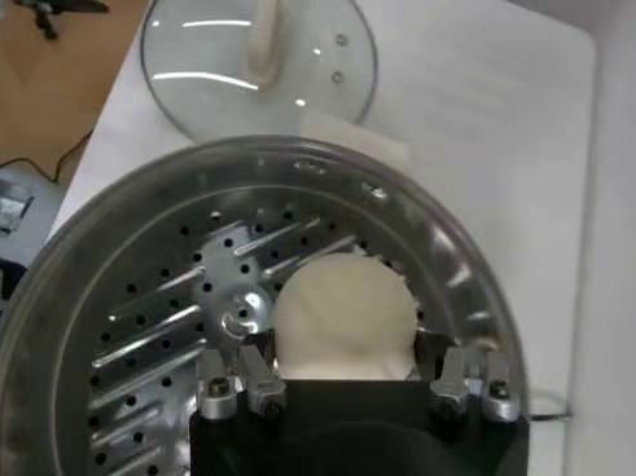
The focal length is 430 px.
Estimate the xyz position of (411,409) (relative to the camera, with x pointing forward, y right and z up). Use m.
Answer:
(0.147, 0.033, -0.060)

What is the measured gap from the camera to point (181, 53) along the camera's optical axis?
1.664 ft

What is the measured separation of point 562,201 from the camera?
0.54 meters

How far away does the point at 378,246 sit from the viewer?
1.090 ft

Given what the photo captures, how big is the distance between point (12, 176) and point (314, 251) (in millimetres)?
945

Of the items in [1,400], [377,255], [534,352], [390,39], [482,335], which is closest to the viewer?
[1,400]

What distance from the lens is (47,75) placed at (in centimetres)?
126.5

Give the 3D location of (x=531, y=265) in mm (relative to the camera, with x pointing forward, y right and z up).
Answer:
(514, 262, -34)

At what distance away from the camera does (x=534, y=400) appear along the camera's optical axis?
1.535 feet

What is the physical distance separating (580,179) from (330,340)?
0.50 meters

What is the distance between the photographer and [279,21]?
1.692 ft

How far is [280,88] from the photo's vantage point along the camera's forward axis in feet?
1.69

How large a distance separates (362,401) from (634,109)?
0.58m

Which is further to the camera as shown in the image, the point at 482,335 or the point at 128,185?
the point at 482,335

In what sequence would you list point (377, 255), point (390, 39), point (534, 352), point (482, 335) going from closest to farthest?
point (482, 335) → point (377, 255) → point (534, 352) → point (390, 39)

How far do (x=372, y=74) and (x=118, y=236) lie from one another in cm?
38.4

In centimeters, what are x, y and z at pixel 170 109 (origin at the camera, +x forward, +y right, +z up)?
(49.1, -17.0, 14.8)

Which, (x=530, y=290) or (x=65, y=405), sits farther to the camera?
(x=530, y=290)

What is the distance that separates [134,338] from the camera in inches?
11.59

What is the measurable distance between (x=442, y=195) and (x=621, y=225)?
8.26 inches

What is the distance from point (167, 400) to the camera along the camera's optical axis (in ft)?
0.94

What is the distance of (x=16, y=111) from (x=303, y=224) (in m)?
1.29

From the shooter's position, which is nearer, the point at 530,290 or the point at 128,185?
the point at 128,185
